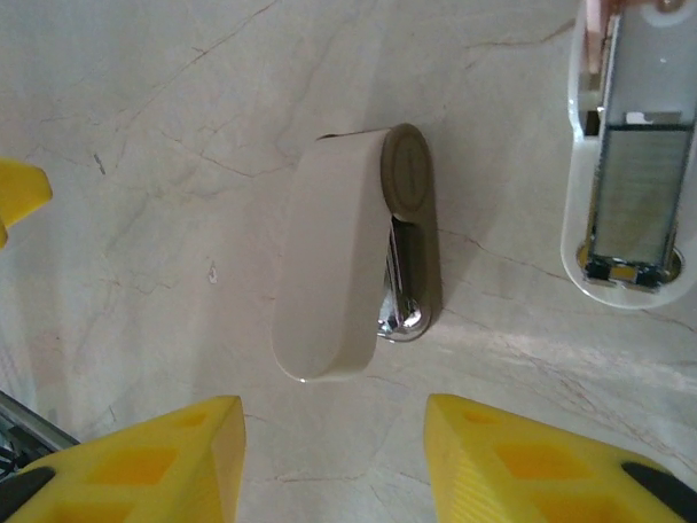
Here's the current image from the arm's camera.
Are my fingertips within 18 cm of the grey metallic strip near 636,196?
yes

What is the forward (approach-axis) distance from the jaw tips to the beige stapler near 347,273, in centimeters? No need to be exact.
~3 cm

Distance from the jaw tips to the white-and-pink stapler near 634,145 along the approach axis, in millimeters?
~17 mm

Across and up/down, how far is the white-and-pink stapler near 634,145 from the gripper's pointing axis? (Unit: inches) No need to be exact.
2 in right; 2 in up

